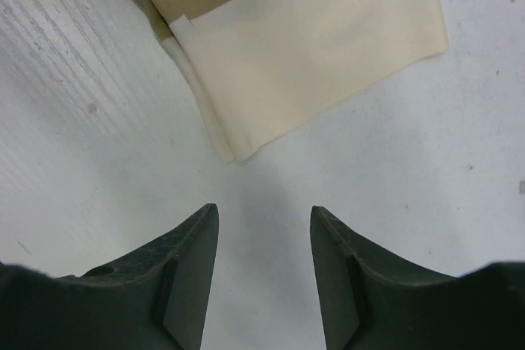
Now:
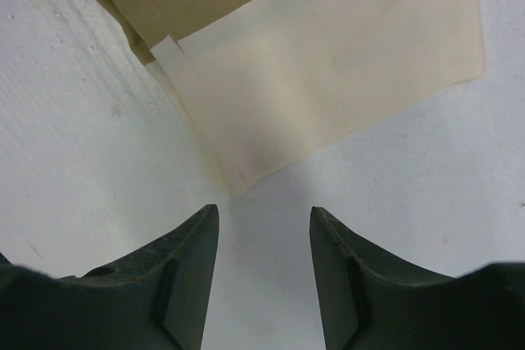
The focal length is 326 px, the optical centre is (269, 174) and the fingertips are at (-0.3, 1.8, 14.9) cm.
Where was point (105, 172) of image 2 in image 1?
[86, 165]
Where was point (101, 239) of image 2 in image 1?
[86, 231]
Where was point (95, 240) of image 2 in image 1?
[80, 232]
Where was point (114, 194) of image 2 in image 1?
[96, 186]
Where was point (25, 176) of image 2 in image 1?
[11, 174]
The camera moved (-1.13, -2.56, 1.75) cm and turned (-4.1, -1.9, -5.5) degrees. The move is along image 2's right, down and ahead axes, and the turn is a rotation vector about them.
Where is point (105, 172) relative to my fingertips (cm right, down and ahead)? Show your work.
In image 1: (86, 165)
Lens distortion: small
Corrected for the turn = (86, 165) rotated by (4.1, 1.9, 5.5) degrees = (102, 125)
Shift in y = 125 − 172 = -47 px
Pixels from centre = 125 − 174 = -49 px
Depth = (focal length × move down − pixels from centre × move ahead) ÷ shift = (326 × (-2.56) − (-49) × 1.75) ÷ (-47) = (-834.56 − (-85.75)) ÷ (-47) = -748.81 ÷ (-47) = 15.9 cm
Right of the camera = (x − centre x) × depth ÷ focal length = (105 − 269) × 15.9 ÷ 326 = -8.0 cm
Down from the camera = (y − centre y) × depth ÷ focal length = (172 − 174) × 15.9 ÷ 326 = -0.1 cm
Offset = (right, down, depth) − fingertips = (-8.0, -0.1, 15.9) − (-0.3, 1.8, 14.9) = (-7.7, -1.9, 1.0) cm
Would closing now pinch that exact spot? no
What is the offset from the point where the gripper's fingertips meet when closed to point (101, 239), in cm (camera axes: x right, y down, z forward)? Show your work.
In image 1: (86, 231)
Lens distortion: small
Corrected for the turn = (86, 231) rotated by (4.1, 1.9, 5.5) degrees = (98, 190)
Shift in y = 190 − 239 = -49 px
Pixels from centre = 190 − 174 = 16 px
Depth = (focal length × move down − pixels from centre × move ahead) ÷ shift = (326 × (-2.56) − 16 × 1.75) ÷ (-49) = (-834.56 − 28) ÷ (-49) = -862.56 ÷ (-49) = 17.6 cm
Right of the camera = (x − centre x) × depth ÷ focal length = (101 − 269) × 17.6 ÷ 326 = -9.1 cm
Down from the camera = (y − centre y) × depth ÷ focal length = (239 − 174) × 17.6 ÷ 326 = 3.5 cm
Offset = (right, down, depth) − fingertips = (-9.1, 3.5, 17.6) − (-0.3, 1.8, 14.9) = (-8.8, 1.7, 2.7) cm
Would closing now pinch that exact spot? no
